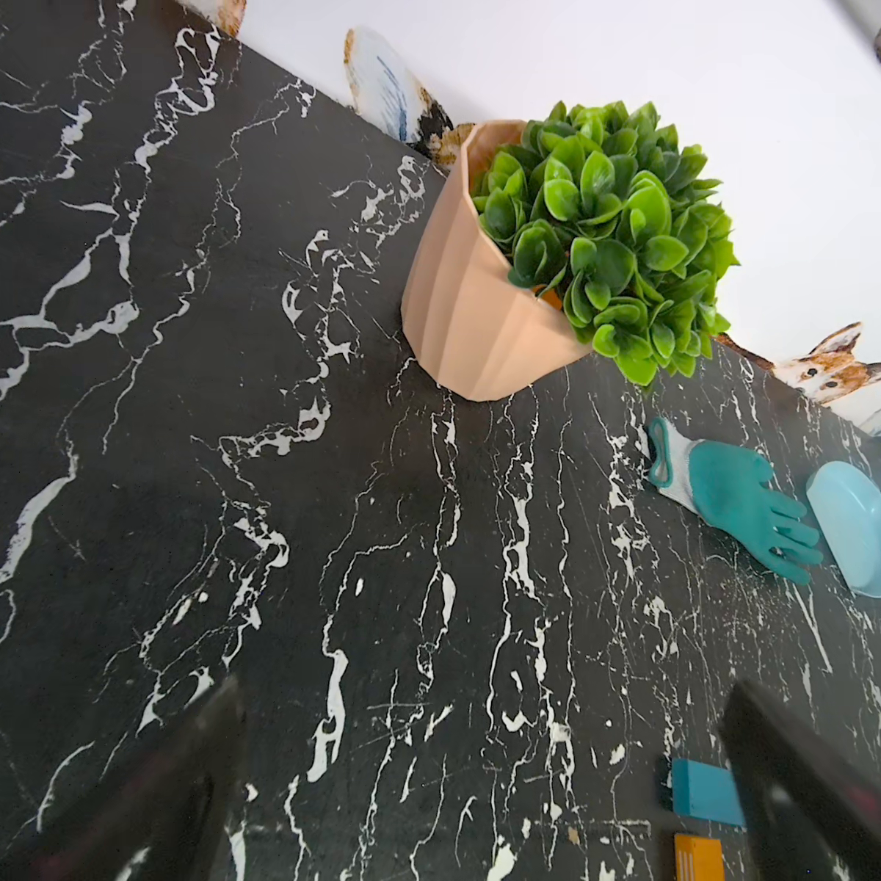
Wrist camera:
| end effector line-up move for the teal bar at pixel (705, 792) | 0.139 meters to the right, 0.253 meters down |
